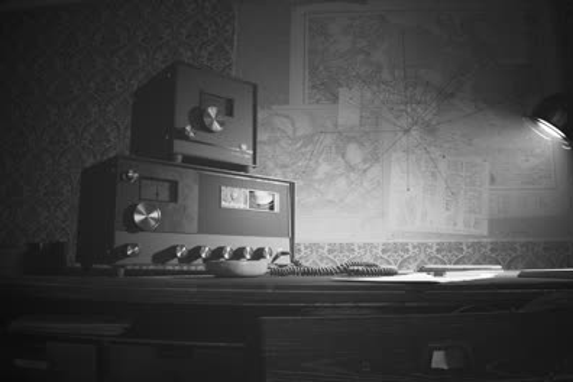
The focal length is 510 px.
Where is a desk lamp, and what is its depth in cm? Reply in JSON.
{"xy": [569, 136], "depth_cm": 131.7}
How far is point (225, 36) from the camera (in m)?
1.632
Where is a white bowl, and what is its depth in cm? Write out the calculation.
Position in the image: (238, 268)
Opposite edges: (206, 268), (266, 268)
Size in the image = 266 - 206 = 60 px
Physical size ≈ 10.4 cm
Distance = focal length × physical size / size in the image = 510 × 10.4 / 60 = 88.4 cm
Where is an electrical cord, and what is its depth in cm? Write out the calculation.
Position in the image: (330, 269)
Opposite edges: (268, 269), (397, 269)
Size in the image = 397 - 268 = 129 px
Physical size ≈ 23.4 cm
Distance = focal length × physical size / size in the image = 510 × 23.4 / 129 = 92.5 cm
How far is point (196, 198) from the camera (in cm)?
106.2
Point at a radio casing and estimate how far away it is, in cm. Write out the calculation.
Position in the image: (177, 213)
Opposite edges: (78, 213), (293, 210)
Size in the image = √((293 - 78)² + (213 - 210)²) = 215 px
Physical size ≈ 43.4 cm
Distance = focal length × physical size / size in the image = 510 × 43.4 / 215 = 102.9 cm
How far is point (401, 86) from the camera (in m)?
1.550
